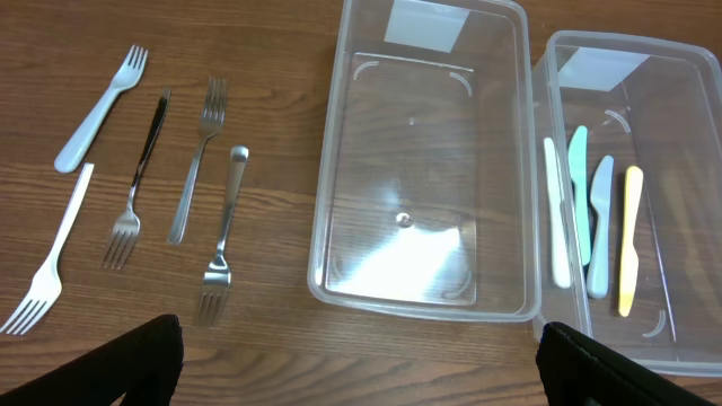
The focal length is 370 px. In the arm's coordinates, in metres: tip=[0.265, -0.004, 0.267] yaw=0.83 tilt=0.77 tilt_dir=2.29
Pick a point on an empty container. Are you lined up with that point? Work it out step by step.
Empty container: at (423, 298)
Spot straight below the gripper: (327, 323)
Offset right in the picture ≈ 0.096 m
Offset up in the picture ≈ 0.025 m
Picture right, in the arm's axes = (cos(yaw), sin(yaw)) = (cos(0.83), sin(0.83)) = (0.675, 0.738)
Picture up, in the arm's axes = (-sin(yaw), cos(yaw)) = (-0.738, 0.675)
Move = offset right × picture right + offset up × picture up = 0.096 × (0.675, 0.738) + 0.025 × (-0.738, 0.675) = (0.046, 0.088) m
New position = tip + move = (0.265, -0.004) + (0.046, 0.088) = (0.311, 0.084) m
Distance to move = √(0.046² + 0.088²) = 0.099 m
Lined up (within 0.02 m)? 0.099 ≥ 0.02, so no
